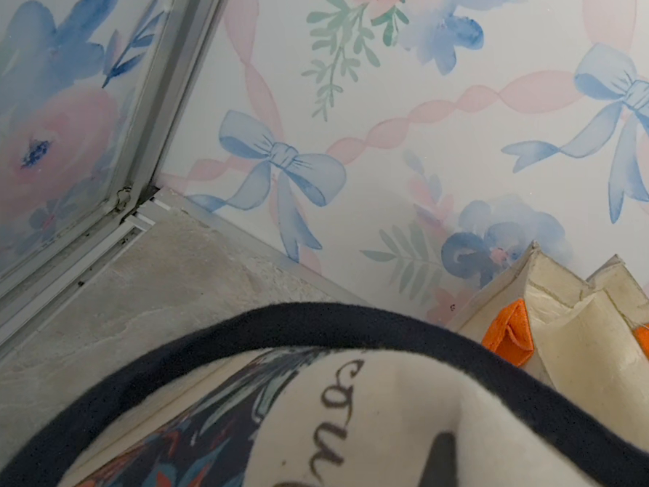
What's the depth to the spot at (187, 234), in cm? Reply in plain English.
The range from the camera to the spot at (187, 234) is 56.9 cm.
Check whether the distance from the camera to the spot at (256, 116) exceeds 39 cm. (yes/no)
yes
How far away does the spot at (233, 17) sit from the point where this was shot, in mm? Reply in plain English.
The range from the camera to the spot at (233, 17) is 499 mm.
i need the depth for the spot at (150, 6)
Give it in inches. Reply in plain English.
The depth of the spot at (150, 6) is 17.7 in.
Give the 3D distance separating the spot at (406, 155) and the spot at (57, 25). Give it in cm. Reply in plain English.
The spot at (406, 155) and the spot at (57, 25) are 30.4 cm apart.
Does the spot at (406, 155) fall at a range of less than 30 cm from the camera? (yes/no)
no
